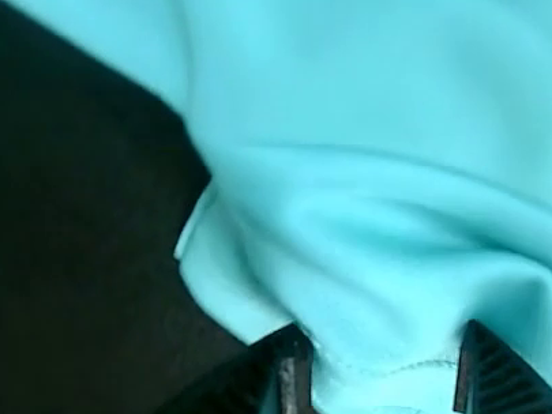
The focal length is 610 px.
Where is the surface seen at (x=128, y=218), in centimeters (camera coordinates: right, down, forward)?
(-3.0, 0.3, 13.3)

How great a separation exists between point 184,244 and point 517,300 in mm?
70

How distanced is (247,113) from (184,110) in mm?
13

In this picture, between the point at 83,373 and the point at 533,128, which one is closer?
the point at 533,128

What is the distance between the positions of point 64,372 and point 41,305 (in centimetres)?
2.0

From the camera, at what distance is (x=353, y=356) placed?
127 millimetres

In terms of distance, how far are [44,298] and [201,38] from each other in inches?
2.87

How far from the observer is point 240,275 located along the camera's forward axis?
131 mm

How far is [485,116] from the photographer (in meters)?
0.108

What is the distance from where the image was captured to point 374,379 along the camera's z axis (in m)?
0.133

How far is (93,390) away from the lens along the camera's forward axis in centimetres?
15.6

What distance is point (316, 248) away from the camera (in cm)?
11.8

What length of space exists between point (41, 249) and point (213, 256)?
0.124 ft

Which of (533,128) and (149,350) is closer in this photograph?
(533,128)

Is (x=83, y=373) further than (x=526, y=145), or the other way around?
(x=83, y=373)

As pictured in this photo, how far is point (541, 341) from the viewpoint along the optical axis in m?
0.115

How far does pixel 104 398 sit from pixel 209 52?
9.3 cm

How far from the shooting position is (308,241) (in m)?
0.118

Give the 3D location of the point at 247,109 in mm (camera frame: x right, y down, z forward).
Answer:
(-5, -17, 112)

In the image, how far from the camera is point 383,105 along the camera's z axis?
4.31 inches

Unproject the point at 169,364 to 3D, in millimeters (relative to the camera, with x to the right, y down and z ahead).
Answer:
(-25, 38, 149)
